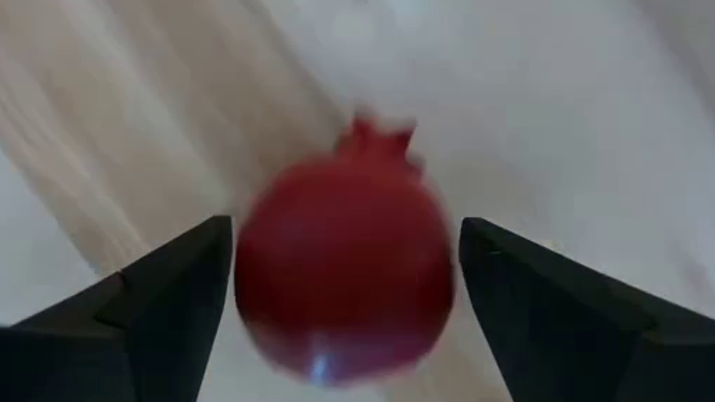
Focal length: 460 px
| TCP lateral offset to the pomegranate-like fruit at pixel (343, 265) | Left by 0.3 cm |
